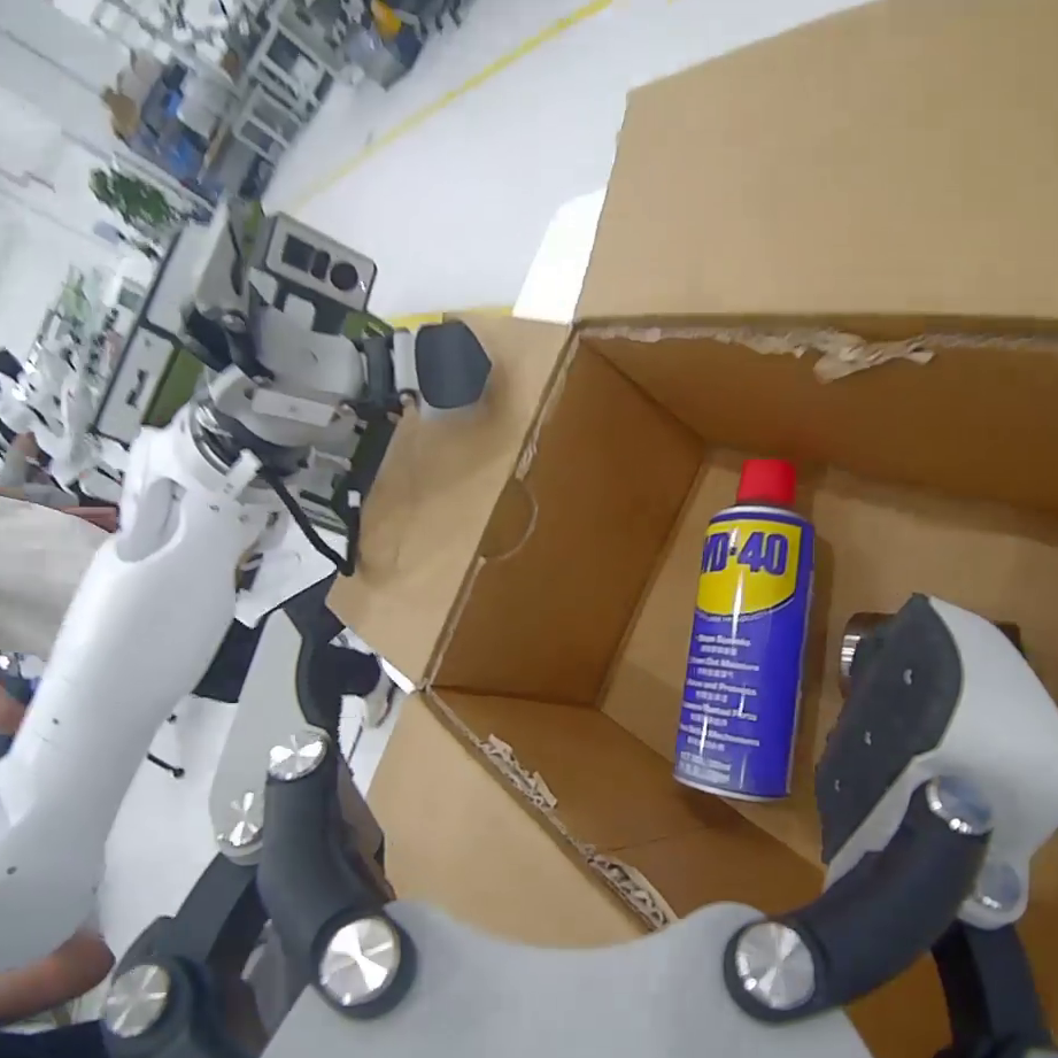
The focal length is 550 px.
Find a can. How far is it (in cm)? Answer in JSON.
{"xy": [753, 608], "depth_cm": 28.9}
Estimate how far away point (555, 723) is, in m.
0.345
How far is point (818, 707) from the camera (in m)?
0.322
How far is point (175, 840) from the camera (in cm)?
243.7
